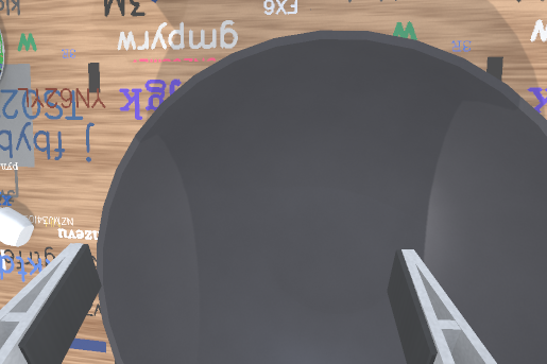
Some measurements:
Operator: left or right to line up w/ the bowl at [316, 219]?
Robot: Right.
Operator: How deep is the bowl at [316, 219] relative to the fingertips, in the gripper's pointing direction?
Robot: Approx. 3.3 in.
